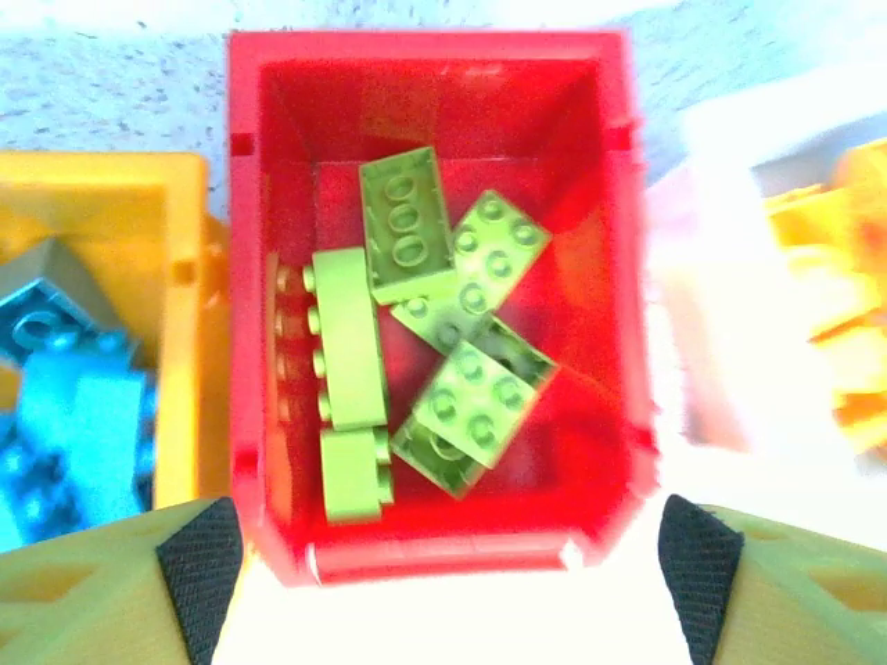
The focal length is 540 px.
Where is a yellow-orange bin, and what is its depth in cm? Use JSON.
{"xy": [130, 214], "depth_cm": 17.8}
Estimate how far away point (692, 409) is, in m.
0.233
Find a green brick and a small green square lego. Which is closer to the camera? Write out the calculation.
Green brick: pixel (405, 208), depth ≈ 20.9 cm
Small green square lego: pixel (476, 402), depth ≈ 18.7 cm
Depths: 18.7 < 20.9
Answer: small green square lego
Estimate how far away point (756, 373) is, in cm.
16.9
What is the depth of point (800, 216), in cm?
20.7
